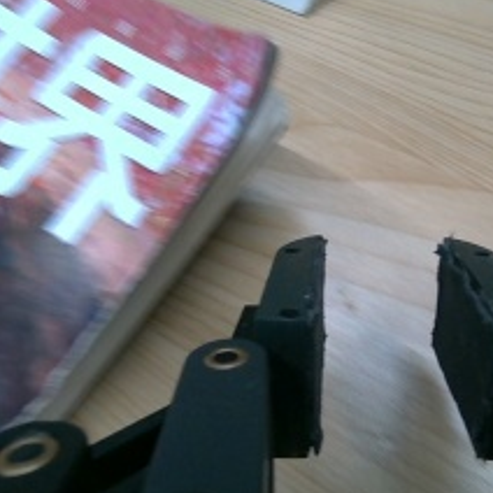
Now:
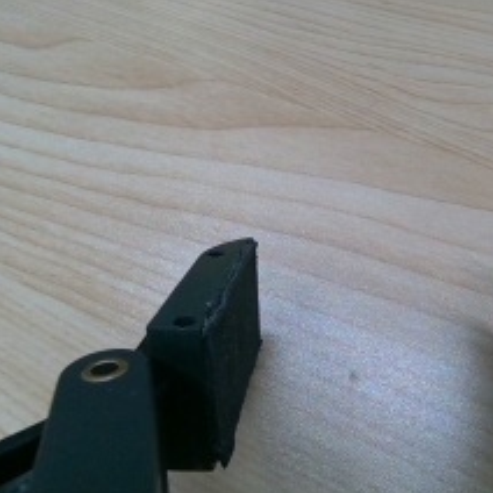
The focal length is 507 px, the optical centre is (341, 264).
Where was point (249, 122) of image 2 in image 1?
[368, 174]
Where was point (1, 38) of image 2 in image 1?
hidden
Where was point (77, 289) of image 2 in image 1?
hidden
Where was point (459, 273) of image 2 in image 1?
out of view
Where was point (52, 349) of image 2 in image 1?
hidden
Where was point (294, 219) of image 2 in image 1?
[415, 287]
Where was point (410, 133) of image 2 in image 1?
out of view
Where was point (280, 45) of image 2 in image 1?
[395, 88]
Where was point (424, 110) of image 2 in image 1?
out of view
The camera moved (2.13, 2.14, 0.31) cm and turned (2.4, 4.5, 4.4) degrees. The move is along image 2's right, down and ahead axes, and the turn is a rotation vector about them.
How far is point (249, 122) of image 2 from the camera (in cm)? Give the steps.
Match in image 1: (368, 174)
Lens distortion: small
Corrected for the turn = (368, 174) rotated by (-2.4, -4.5, -4.4) degrees = (322, 196)
Shift in y = 196 − 122 = 74 px
Pixels from centre = 196 − 264 = -68 px
Depth = (focal length × move down − pixels from centre × move ahead) ÷ shift = (507 × 2.14 − (-68) × 0.31) ÷ 74 = (1084.98 − (-21.08)) ÷ 74 = 1106.06 ÷ 74 = 14.9 cm
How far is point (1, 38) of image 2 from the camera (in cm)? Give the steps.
Match in image 1: hidden, so can't triangulate
Estimated depth ≈ 17.6 cm
